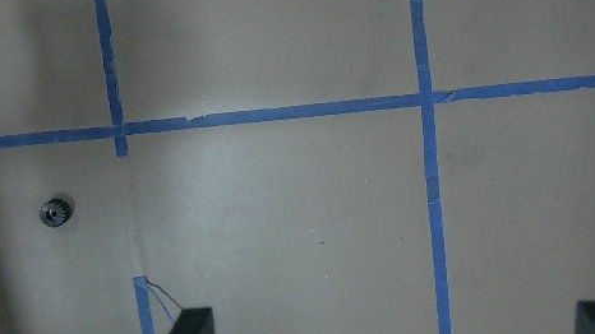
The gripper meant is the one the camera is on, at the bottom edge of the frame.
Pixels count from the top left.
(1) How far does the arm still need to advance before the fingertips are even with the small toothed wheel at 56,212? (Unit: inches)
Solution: It's 12.3 inches.
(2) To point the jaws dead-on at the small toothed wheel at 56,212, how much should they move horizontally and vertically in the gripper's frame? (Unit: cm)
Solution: Shift 24.7 centimetres left and 6.4 centimetres down.
